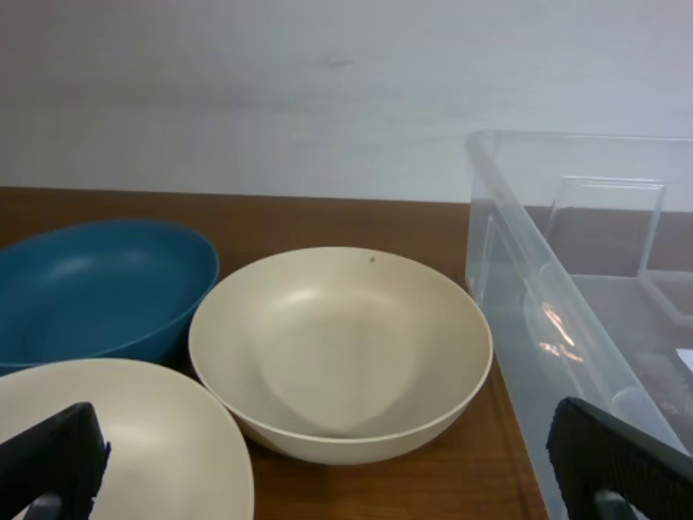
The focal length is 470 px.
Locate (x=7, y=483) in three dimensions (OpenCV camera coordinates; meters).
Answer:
(-0.050, 0.033, 0.066)

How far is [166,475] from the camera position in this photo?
25.3 cm

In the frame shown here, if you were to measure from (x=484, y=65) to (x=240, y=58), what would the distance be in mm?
283

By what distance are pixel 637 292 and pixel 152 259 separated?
45.6 centimetres

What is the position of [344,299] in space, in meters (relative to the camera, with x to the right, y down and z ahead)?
(-0.002, 0.034, 0.405)

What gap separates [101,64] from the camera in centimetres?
55.4

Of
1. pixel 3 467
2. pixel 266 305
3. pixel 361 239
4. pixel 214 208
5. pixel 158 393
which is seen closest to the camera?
pixel 3 467

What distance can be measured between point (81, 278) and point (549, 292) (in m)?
0.404

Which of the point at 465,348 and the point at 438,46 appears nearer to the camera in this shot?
the point at 465,348

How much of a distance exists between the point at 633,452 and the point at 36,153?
73.0 centimetres

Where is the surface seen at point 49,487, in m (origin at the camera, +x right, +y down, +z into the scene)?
(-0.050, 0.038, 0.077)

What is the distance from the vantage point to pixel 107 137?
1.960 feet

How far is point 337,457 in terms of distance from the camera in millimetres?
242

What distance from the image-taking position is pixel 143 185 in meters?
0.629

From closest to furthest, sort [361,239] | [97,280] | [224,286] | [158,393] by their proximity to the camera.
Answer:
[158,393]
[224,286]
[97,280]
[361,239]

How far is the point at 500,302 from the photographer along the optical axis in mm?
292

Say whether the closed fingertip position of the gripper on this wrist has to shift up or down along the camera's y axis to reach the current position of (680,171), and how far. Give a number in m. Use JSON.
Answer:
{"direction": "up", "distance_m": 0.103}

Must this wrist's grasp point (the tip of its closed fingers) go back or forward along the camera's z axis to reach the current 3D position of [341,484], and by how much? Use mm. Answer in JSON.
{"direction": "forward", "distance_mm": 173}

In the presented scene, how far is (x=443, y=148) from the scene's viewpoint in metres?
0.589

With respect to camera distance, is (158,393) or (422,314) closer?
(158,393)

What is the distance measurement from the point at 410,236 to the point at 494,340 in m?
0.224

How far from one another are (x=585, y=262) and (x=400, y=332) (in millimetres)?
197

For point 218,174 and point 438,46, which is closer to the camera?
point 438,46

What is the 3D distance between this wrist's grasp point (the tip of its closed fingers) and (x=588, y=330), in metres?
0.114

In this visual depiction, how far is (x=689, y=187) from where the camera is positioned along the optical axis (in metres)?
0.379

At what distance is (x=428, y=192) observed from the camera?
619 mm

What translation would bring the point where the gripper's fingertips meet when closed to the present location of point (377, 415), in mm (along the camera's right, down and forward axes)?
(24, 68, 213)
